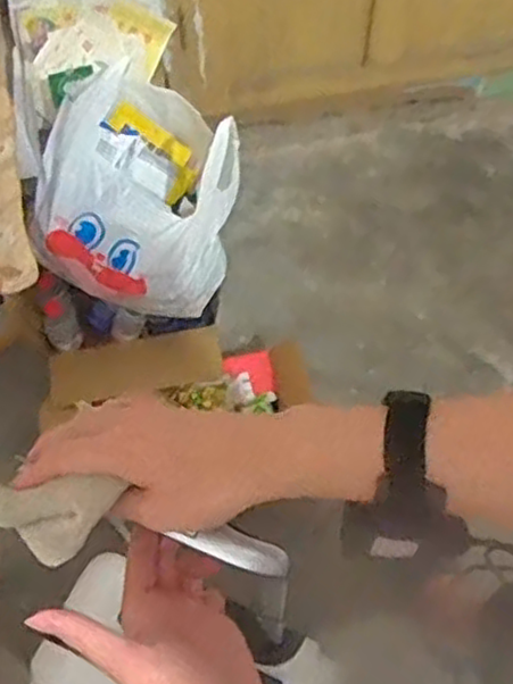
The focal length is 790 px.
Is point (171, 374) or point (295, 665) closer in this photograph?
point (295, 665)

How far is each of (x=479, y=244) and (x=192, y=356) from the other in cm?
72.1

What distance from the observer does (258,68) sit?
184.4 centimetres

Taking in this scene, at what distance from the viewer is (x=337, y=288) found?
5.819ft

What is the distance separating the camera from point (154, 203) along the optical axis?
1.366 meters

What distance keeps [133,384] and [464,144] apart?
104.0cm

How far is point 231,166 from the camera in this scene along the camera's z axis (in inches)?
51.46

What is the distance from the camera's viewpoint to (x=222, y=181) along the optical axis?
1.304m

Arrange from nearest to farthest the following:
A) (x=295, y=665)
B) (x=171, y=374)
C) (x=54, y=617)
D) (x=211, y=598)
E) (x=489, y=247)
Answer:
(x=54, y=617)
(x=211, y=598)
(x=295, y=665)
(x=171, y=374)
(x=489, y=247)

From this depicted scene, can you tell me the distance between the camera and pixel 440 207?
188.4cm

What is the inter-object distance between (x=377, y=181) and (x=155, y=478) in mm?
1582

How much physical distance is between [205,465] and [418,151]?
5.738 ft

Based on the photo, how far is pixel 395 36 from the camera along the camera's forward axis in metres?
1.896

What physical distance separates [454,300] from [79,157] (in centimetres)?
87.8

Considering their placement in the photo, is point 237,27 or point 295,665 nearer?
point 295,665

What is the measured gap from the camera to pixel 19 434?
1.696 m

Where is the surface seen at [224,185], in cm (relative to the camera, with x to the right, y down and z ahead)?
(-5.3, -25.8, 131.2)

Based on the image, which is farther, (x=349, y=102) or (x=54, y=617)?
(x=349, y=102)

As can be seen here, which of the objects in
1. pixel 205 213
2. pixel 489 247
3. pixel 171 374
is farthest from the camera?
pixel 489 247

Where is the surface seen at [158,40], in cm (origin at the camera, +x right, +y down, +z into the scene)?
(-19.7, -60.6, 158.9)

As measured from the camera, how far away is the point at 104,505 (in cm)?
44.8

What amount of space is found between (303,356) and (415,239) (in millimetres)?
497

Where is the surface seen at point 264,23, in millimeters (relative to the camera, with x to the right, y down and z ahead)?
(17, -705, 1758)
